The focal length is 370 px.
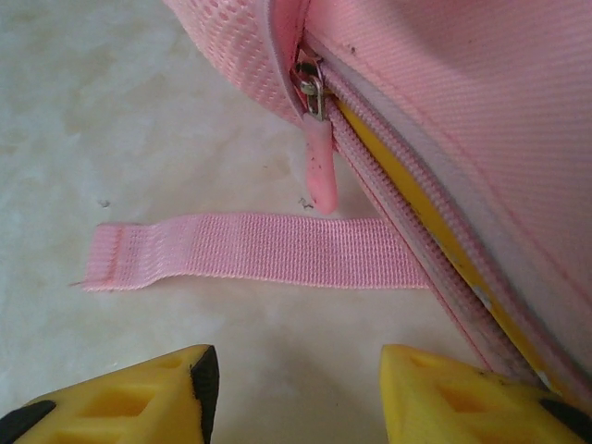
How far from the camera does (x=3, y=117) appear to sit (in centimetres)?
18.0

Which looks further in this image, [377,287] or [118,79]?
[118,79]

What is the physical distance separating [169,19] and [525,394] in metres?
0.228

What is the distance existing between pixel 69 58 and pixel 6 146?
0.200 feet

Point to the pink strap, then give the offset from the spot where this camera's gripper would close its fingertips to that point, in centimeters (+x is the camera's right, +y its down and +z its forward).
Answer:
[250,249], offset (-1.7, -2.7, 3.6)

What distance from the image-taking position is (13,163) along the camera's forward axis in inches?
6.46

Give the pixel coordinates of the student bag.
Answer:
[462, 92]

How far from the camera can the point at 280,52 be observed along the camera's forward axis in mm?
83

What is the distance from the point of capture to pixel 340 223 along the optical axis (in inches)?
5.08

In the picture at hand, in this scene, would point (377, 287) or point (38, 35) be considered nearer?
point (377, 287)

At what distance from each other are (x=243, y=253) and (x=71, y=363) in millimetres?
66

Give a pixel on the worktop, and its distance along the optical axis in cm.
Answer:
(111,111), 17.2 cm

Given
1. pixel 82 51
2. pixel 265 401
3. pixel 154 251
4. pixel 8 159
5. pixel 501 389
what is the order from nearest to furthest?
pixel 501 389
pixel 265 401
pixel 154 251
pixel 8 159
pixel 82 51

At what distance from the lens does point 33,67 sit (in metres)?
0.196

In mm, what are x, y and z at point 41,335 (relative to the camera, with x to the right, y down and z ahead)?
(-88, 38, 124)

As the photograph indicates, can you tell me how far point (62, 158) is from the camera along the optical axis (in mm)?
162

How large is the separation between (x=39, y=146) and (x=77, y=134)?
1.8 cm

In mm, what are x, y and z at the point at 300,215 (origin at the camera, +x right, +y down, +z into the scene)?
(1, -4, 133)

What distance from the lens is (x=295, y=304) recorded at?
0.388 ft

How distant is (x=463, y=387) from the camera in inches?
2.77
